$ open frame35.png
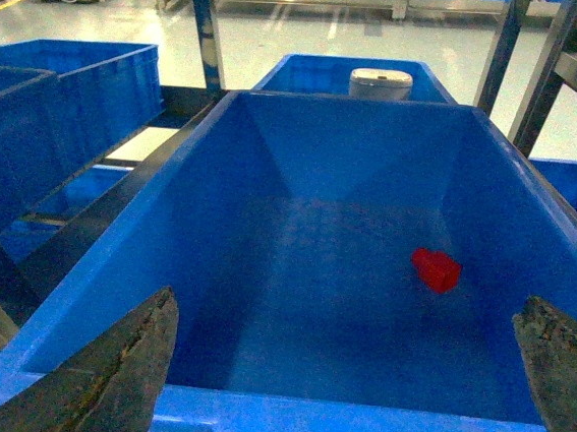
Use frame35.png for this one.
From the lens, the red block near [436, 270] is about 485 mm away.
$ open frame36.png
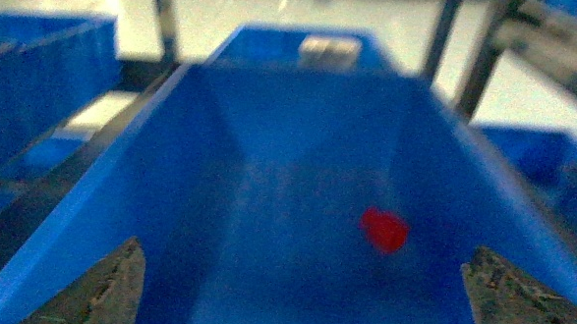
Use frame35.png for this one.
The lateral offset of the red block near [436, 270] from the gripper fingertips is 136 mm to the right.
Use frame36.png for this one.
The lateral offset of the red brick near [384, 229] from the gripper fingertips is 131 mm to the right.
